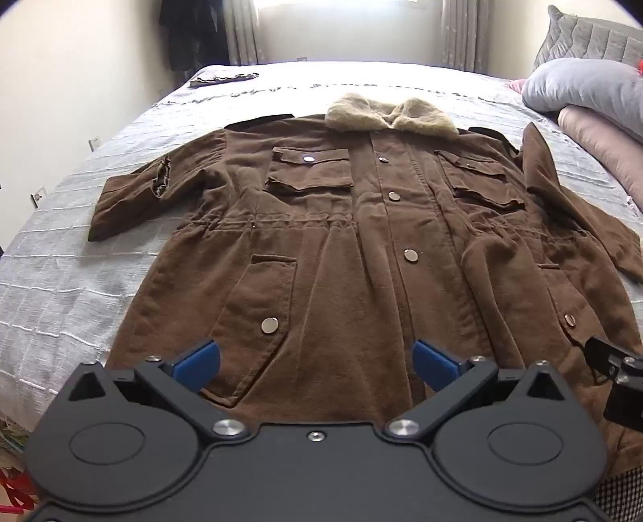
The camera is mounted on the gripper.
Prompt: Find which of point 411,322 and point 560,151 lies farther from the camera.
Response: point 560,151

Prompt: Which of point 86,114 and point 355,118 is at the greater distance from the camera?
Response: point 86,114

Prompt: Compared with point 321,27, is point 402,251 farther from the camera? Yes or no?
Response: no

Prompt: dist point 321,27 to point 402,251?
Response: 2475 mm

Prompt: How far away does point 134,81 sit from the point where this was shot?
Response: 1403 mm

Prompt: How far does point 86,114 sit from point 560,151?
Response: 1980 mm

